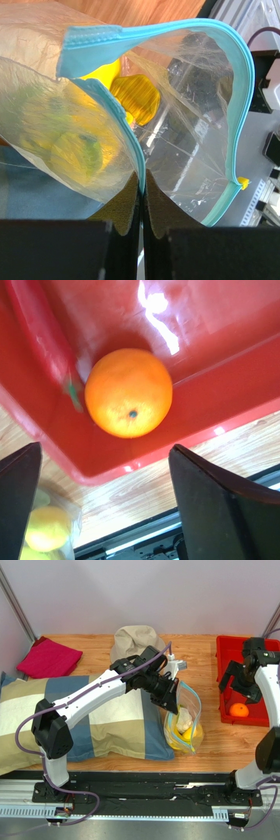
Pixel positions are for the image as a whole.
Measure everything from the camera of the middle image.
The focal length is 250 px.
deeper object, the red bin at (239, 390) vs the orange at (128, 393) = the red bin
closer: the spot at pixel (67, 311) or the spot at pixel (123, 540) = the spot at pixel (67, 311)
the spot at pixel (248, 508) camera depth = 6.9 centimetres
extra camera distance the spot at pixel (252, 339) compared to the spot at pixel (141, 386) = 6.2 centimetres
